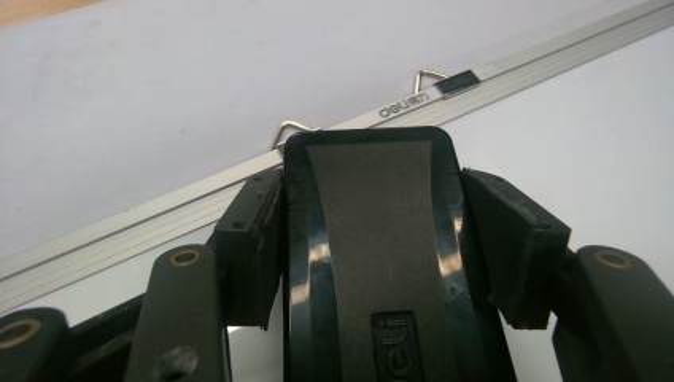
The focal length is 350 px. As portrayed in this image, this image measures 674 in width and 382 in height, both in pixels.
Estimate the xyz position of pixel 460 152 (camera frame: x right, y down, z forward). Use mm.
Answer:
(47, -15, 132)

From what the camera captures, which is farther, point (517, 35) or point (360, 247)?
point (517, 35)

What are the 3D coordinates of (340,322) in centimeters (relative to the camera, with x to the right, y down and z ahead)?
(0.1, 2.7, 7.2)

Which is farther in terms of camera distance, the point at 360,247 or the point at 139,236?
the point at 139,236

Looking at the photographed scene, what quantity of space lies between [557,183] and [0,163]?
0.224m

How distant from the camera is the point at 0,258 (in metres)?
0.124

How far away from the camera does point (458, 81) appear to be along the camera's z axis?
140 mm

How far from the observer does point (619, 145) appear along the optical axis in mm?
139

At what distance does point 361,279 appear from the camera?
0.077m

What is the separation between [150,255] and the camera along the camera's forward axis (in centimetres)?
11.2

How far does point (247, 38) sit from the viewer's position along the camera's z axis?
6.90 inches

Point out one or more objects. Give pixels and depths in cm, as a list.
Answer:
- black whiteboard eraser [369, 231]: 8.3 cm

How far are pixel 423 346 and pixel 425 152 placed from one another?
0.166ft

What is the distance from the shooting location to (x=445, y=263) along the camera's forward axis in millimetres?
80

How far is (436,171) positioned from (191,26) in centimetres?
15.8

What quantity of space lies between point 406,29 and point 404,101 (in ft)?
0.210

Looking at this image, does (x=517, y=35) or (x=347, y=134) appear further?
(x=517, y=35)

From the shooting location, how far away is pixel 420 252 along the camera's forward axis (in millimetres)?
81
